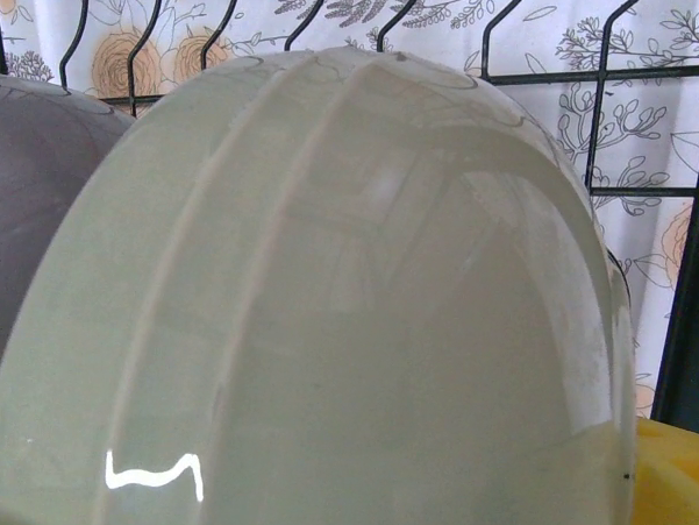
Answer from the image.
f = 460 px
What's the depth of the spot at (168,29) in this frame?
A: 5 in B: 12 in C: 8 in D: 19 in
C
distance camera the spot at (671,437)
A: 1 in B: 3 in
B
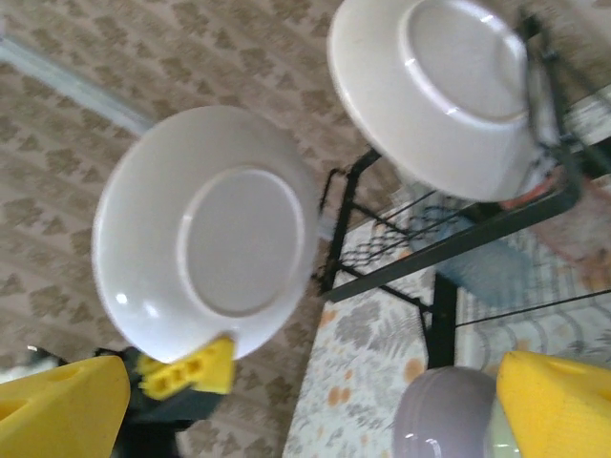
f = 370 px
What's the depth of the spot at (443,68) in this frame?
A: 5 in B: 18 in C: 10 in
C
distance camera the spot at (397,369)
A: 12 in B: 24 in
B
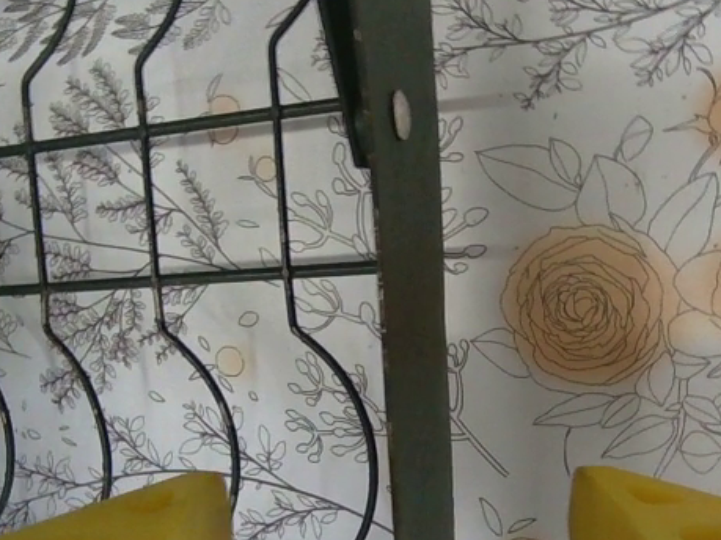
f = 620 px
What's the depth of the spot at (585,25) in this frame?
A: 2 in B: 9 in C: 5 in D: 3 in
C
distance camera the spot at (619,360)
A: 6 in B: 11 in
A
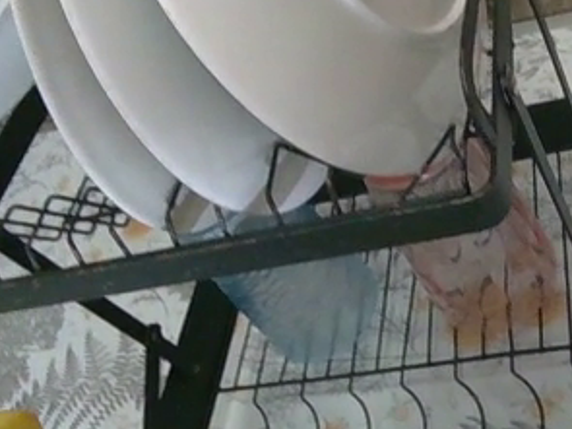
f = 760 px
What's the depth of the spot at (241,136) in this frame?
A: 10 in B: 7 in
A
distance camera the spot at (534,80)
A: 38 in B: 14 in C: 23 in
C
